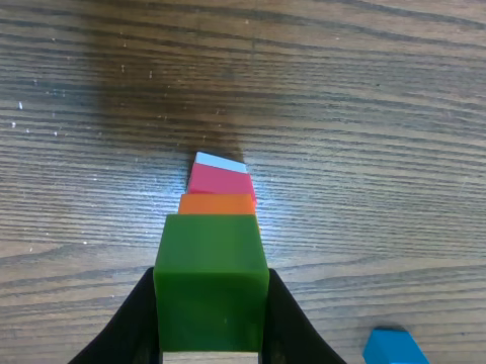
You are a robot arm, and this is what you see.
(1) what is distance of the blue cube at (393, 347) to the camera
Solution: ~20.9 cm
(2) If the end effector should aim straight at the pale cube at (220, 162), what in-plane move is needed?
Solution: Right by 0.4 cm and up by 0.6 cm
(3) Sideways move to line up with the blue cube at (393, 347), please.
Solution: Right by 11.5 cm
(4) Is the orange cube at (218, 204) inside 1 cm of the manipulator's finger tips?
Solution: No
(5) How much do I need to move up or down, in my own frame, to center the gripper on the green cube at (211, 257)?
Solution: Up by 1.8 cm
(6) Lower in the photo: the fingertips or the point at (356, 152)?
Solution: The fingertips
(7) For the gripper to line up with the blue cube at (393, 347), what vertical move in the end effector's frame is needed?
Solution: Down by 11.5 cm
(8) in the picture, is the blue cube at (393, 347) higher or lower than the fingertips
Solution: Lower
